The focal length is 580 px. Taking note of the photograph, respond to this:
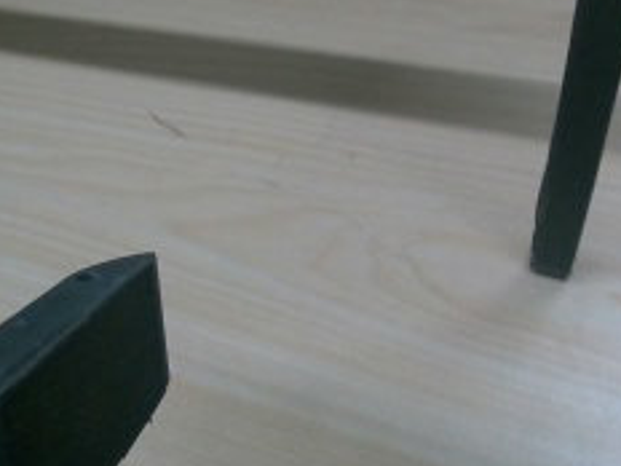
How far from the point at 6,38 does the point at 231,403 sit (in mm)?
268

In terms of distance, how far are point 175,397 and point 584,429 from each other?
110 millimetres

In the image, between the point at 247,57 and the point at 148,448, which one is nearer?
the point at 148,448

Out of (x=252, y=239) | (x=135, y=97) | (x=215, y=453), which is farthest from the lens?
(x=135, y=97)

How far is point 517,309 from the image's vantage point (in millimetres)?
168

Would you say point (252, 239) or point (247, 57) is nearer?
point (252, 239)

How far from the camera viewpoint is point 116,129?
10.16 inches

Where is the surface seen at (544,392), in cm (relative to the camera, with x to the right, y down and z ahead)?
(6.3, 4.3, 14.9)

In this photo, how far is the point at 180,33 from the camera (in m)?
0.316

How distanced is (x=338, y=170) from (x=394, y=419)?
0.101 meters

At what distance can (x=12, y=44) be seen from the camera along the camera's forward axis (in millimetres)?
330

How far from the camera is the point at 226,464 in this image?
0.152 metres

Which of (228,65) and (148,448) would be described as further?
(228,65)

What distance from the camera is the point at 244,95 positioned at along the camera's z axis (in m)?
0.265

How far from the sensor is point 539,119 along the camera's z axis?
225 millimetres

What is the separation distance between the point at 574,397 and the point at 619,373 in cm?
1.5

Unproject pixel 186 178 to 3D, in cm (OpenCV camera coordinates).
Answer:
(-4.6, -2.1, 23.0)

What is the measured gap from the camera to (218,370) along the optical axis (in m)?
0.171

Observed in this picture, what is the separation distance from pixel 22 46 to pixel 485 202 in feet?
0.855

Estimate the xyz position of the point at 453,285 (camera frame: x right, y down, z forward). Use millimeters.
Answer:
(45, 16, 178)

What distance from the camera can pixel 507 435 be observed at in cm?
14.4

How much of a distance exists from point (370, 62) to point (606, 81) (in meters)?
0.157

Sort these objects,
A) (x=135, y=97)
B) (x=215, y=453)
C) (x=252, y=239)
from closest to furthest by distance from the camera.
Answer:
1. (x=215, y=453)
2. (x=252, y=239)
3. (x=135, y=97)
